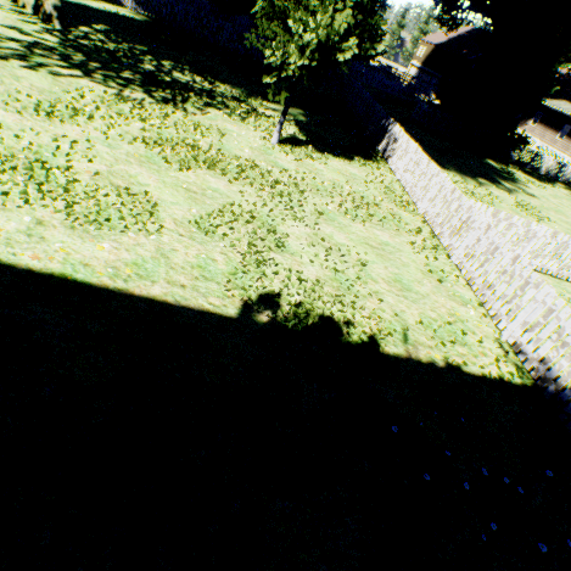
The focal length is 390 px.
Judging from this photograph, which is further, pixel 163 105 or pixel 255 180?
pixel 163 105

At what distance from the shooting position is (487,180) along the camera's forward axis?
61.5 feet

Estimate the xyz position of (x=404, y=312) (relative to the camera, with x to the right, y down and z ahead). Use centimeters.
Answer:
(212, 45, 689)

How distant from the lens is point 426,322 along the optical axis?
6905 millimetres

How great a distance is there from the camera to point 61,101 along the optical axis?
836 cm

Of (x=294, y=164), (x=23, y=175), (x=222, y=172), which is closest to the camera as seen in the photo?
(x=23, y=175)

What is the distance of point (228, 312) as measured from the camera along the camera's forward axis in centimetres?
533

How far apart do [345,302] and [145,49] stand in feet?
48.1

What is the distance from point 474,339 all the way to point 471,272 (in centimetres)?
210

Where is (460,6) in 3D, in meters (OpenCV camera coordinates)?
(19.30, -30.67, 40.18)

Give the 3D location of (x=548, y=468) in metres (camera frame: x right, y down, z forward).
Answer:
(3.47, 2.38, 5.25)

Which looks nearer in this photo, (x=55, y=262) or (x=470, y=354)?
(x=55, y=262)

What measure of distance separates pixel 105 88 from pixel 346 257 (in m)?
8.51

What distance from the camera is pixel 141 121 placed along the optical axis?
30.1ft

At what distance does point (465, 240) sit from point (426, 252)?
0.91 metres

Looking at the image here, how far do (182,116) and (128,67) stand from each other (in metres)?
4.19

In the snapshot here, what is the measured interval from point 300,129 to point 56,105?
25.5ft

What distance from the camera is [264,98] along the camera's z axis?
1669 centimetres

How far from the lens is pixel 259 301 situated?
5.73m

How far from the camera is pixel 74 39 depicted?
1256 centimetres

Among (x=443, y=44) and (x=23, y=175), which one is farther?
(x=443, y=44)

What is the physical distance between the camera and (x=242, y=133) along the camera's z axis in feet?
36.3

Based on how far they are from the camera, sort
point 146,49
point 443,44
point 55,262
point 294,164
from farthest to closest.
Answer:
point 443,44 → point 146,49 → point 294,164 → point 55,262
